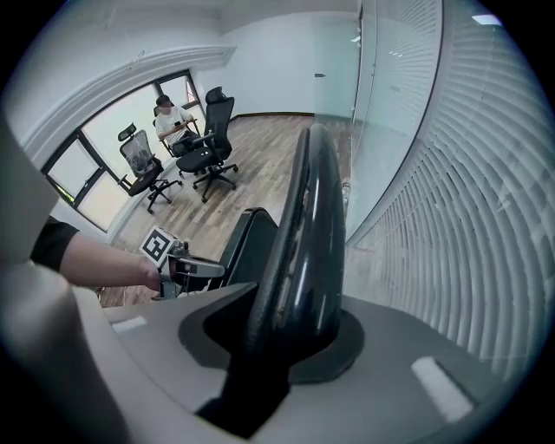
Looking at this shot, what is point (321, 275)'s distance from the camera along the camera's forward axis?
61mm

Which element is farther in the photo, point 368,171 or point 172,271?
point 368,171

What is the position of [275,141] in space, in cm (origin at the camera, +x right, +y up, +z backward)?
(-0.5, 138.6, -210.6)

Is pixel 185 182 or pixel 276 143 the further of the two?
pixel 276 143

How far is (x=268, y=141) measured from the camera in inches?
84.22

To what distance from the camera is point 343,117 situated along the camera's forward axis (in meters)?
2.431

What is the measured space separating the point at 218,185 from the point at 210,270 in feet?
5.300

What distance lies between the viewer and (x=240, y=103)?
9.945ft

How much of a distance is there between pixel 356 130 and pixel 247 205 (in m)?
1.840

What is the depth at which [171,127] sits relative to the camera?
1372 millimetres

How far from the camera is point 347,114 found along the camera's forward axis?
233.9 centimetres

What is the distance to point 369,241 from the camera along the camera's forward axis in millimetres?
633

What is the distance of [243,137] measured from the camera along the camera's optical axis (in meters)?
2.428

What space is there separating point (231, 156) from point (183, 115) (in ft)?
3.398

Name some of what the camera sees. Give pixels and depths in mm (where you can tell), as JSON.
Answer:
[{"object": "backrest", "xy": [316, 217]}, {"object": "seated person", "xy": [170, 116], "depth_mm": 1325}]

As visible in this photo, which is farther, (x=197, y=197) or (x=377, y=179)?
(x=197, y=197)

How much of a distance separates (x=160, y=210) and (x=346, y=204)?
7.985ft

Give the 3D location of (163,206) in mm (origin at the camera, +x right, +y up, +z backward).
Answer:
(-1676, 200, -1599)
